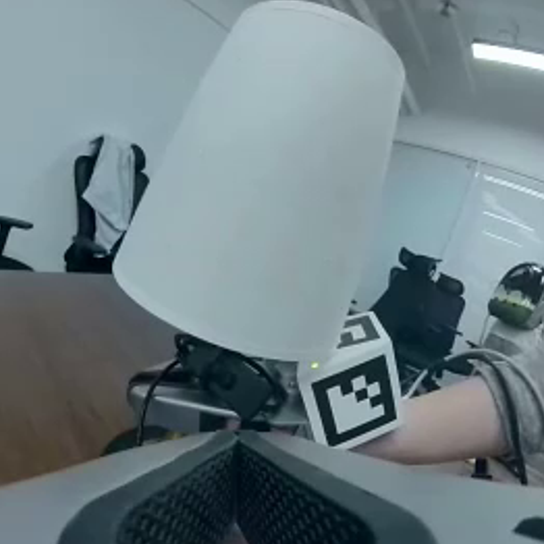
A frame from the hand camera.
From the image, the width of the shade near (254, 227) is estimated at 0.113 m.
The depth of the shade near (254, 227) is 0.134 m.
